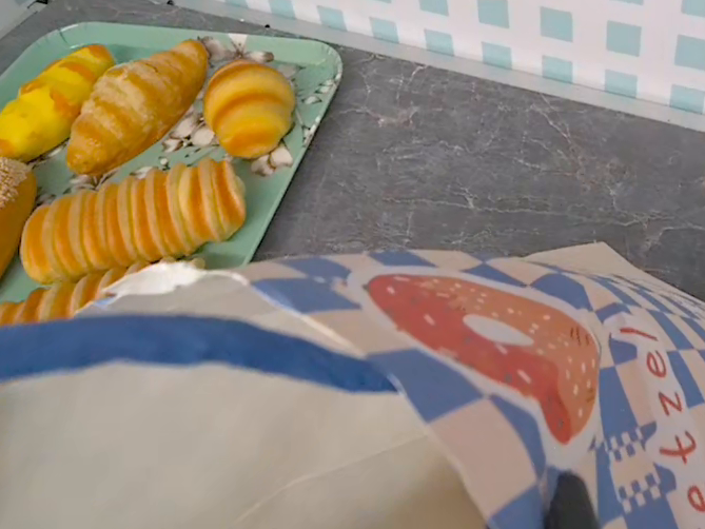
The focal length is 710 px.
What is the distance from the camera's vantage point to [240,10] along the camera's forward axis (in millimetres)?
771

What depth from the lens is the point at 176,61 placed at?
2.133 feet

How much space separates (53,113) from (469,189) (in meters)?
0.35

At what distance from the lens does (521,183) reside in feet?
1.75

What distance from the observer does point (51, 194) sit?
63.9 centimetres

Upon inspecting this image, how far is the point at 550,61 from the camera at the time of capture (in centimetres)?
59.8

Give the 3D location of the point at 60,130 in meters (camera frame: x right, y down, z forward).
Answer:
(-0.227, -0.110, 0.656)

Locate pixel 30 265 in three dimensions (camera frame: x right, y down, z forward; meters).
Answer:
(-0.208, -0.007, 0.568)

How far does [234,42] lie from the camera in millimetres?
687

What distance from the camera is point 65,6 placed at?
32.81 inches

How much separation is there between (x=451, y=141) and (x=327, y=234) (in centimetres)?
12.0

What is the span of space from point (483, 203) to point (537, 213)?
0.04 meters

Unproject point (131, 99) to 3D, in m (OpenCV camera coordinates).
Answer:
(-0.168, -0.129, 0.621)

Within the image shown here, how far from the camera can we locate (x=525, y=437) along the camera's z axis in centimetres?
9.0

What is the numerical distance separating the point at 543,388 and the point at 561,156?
468 mm

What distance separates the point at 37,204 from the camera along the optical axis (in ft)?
2.09

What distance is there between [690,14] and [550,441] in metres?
0.50
